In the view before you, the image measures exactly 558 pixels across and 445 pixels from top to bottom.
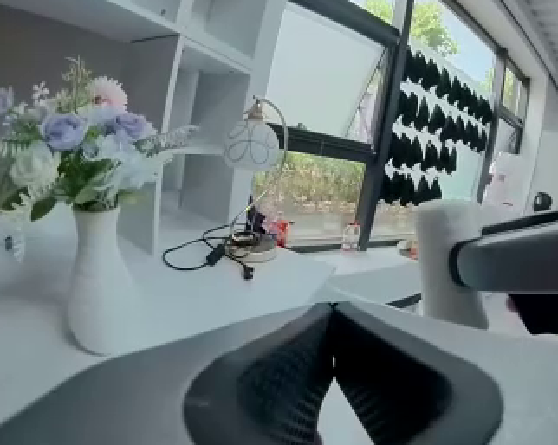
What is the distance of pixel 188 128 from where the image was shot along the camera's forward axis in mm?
329

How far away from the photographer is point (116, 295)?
331 mm

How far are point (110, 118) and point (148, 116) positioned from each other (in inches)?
13.12

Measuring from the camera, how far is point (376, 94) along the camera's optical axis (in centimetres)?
159.5

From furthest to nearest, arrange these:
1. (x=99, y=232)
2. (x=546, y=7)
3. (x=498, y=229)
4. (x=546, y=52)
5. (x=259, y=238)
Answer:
(x=546, y=52) → (x=546, y=7) → (x=259, y=238) → (x=99, y=232) → (x=498, y=229)

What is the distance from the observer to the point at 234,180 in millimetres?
815

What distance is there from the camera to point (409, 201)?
2015 millimetres

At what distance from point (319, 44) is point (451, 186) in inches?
74.08

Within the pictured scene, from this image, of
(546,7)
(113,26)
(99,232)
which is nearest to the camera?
(99,232)

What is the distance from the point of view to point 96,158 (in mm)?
235

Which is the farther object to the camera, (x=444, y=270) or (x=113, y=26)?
(x=113, y=26)

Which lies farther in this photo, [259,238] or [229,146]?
[259,238]

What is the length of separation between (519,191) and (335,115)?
185.4cm

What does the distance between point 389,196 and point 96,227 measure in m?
1.921

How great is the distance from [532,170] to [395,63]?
2.807 m

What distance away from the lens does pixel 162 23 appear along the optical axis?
431 millimetres

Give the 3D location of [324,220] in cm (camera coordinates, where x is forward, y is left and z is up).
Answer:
(184.4, -32.3, 0.8)

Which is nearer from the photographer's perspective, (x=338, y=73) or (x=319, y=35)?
(x=319, y=35)

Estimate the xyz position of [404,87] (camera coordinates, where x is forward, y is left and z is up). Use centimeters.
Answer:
(159.8, -90.6, 98.4)

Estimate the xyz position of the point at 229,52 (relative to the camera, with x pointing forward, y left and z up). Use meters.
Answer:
(0.611, 0.147, 0.444)

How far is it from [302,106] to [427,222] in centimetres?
152.4

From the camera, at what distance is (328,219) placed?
1.848m

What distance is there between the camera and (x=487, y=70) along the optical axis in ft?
6.454
